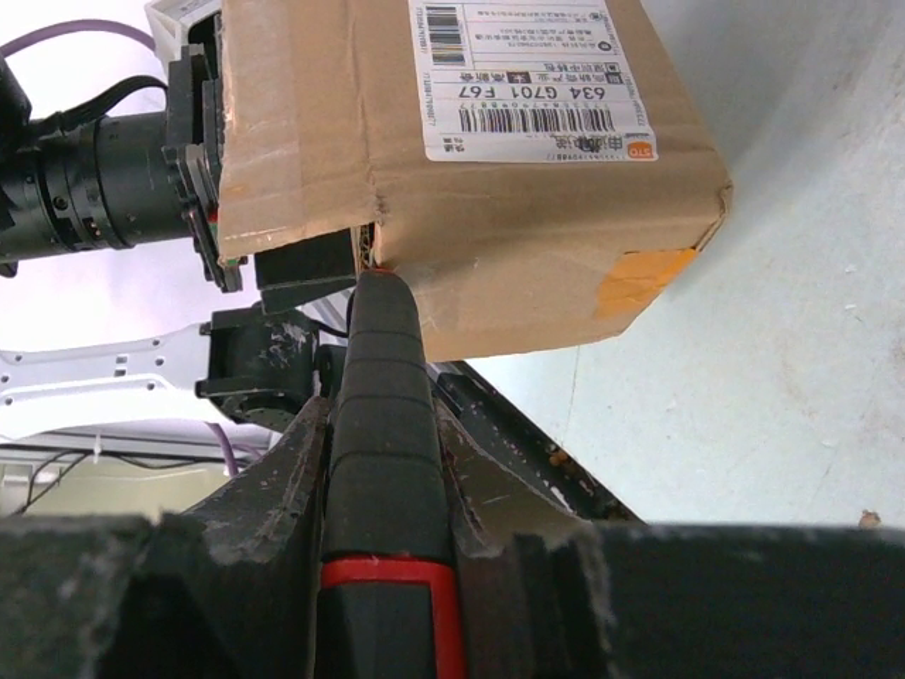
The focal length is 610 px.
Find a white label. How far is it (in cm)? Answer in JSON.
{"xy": [526, 71], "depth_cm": 20.5}
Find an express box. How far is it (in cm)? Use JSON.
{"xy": [342, 128], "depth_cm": 19.3}
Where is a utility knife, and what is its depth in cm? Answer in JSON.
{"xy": [382, 368], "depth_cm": 12.4}
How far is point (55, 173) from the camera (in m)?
0.25
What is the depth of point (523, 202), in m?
0.19
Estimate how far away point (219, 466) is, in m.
0.82
